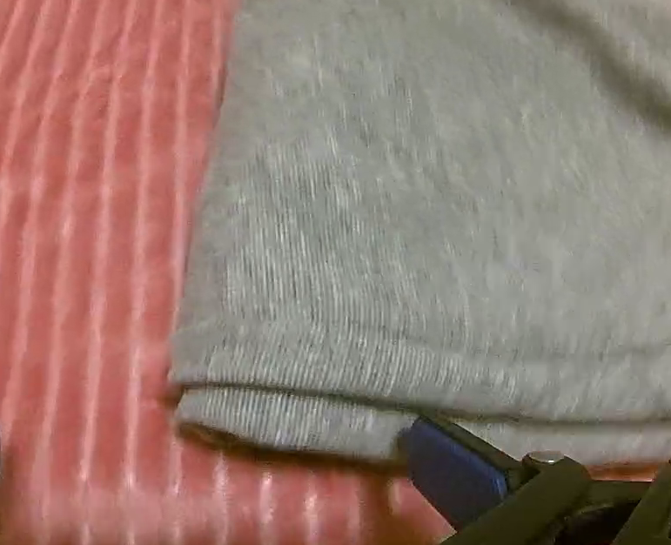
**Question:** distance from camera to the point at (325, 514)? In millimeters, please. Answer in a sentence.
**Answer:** Seen from the camera, the point at (325, 514) lies at a depth of 182 millimeters.

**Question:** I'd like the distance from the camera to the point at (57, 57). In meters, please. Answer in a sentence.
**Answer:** In this image, the depth of the point at (57, 57) is roughly 0.233 meters.

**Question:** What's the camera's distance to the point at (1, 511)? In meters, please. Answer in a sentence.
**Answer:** The depth of the point at (1, 511) is 0.158 meters.

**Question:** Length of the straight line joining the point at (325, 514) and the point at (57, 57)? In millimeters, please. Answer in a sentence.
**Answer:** The 3D distance between the point at (325, 514) and the point at (57, 57) comes to 195 millimeters.

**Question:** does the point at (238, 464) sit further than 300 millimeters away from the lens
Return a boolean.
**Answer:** False

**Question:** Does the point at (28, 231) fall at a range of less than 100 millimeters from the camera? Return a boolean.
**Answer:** False

